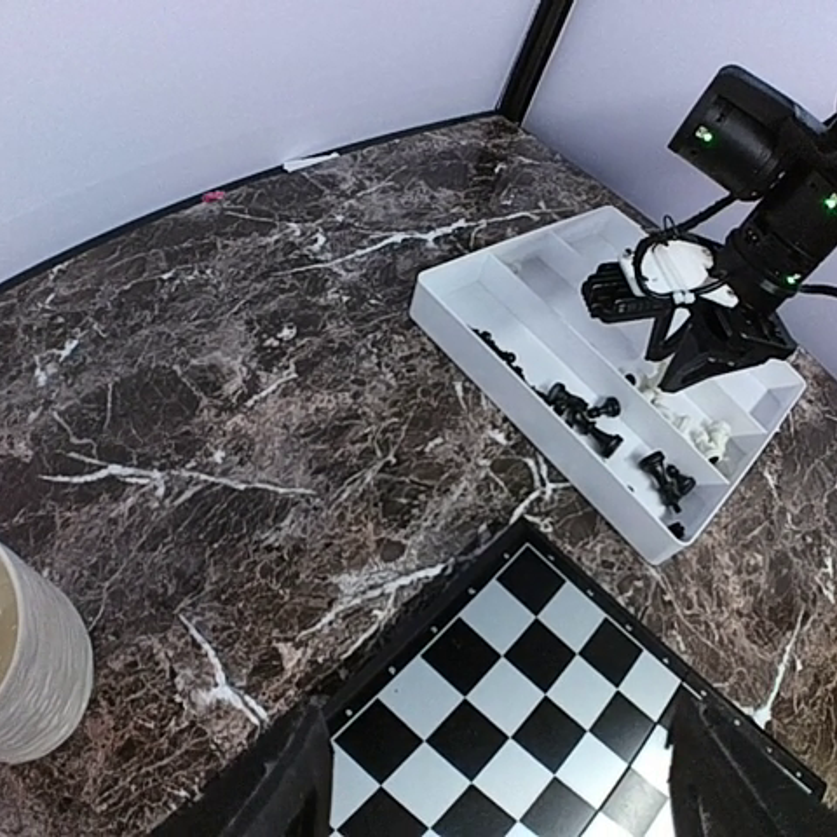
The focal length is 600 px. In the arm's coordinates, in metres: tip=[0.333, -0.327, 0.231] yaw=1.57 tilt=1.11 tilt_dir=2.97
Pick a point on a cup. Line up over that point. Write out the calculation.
Cup: pixel (27, 670)
Spot straight below the gripper: (360, 787)
Error right in the picture ≈ -0.146 m
Error up in the picture ≈ 0.015 m
Picture right, in the arm's axes = (cos(yaw), sin(yaw)) = (cos(1.57), sin(1.57)) = (0.001, 1.000)
Picture up, in the arm's axes = (-sin(yaw), cos(yaw)) = (-1.000, 0.001)
Move = error right × picture right + error up × picture up = -0.146 × (0.001, 1.000) + 0.015 × (-1.000, 0.001) = (-0.015, -0.146) m
New position = tip + move = (0.333, -0.327) + (-0.015, -0.146) = (0.318, -0.473) m
Distance to move = √((-0.015)² + (-0.146)²) = 0.147 m
Already lined up (within 0.02 m)? 0.147 ≥ 0.02, so no
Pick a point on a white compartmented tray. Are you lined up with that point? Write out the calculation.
White compartmented tray: pixel (515, 288)
Spot straight below the gripper: (360, 787)
Error right in the picture ≈ 0.078 m
Error up in the picture ≈ 0.351 m
Picture right, in the arm's axes = (cos(yaw), sin(yaw)) = (cos(1.57), sin(1.57)) = (0.001, 1.000)
Picture up, in the arm's axes = (-sin(yaw), cos(yaw)) = (-1.000, 0.001)
Move = error right × picture right + error up × picture up = 0.078 × (0.001, 1.000) + 0.351 × (-1.000, 0.001) = (-0.351, 0.078) m
New position = tip + move = (0.333, -0.327) + (-0.351, 0.078) = (-0.018, -0.249) m
Distance to move = √((-0.351)² + 0.078²) = 0.360 m
Lined up (within 0.02 m)? 0.360 ≥ 0.02, so no
